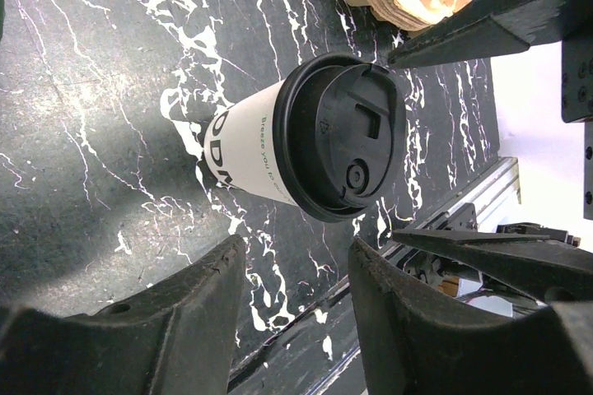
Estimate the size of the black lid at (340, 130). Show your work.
Physical size ≈ 8.3 cm
Endpoints: (340, 55), (340, 220)
Size in pixels = 220 − 55 = 165 px
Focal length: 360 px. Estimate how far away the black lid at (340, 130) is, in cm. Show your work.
Depth = focal length × physical size ÷ size in pixels = 360 × 8.3 ÷ 165 = 18.1 cm
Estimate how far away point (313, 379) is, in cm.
34.7
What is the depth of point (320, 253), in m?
0.34
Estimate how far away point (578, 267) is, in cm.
11.5
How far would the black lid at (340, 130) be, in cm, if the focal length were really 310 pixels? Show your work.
Depth = focal length × physical size ÷ size in pixels = 310 × 8.3 ÷ 165 = 15.6 cm
